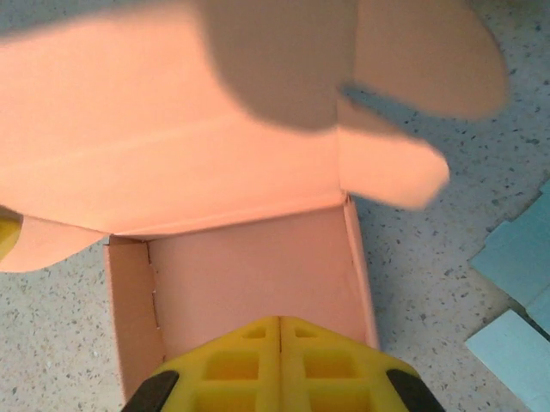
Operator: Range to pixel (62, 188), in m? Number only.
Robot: 0.125
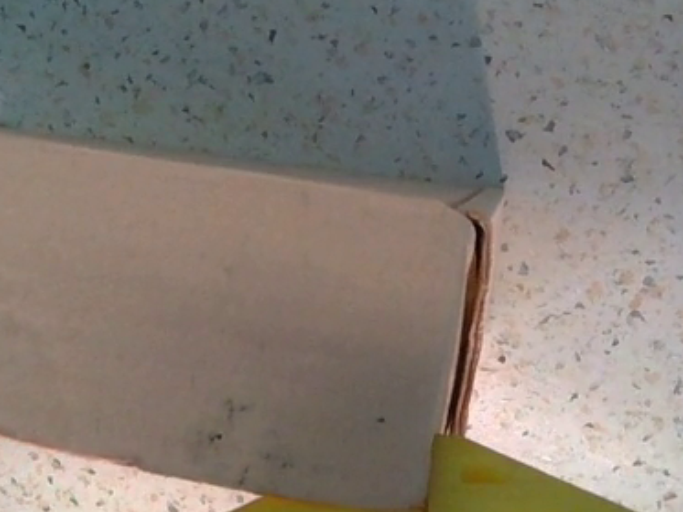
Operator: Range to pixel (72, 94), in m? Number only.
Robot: 0.215
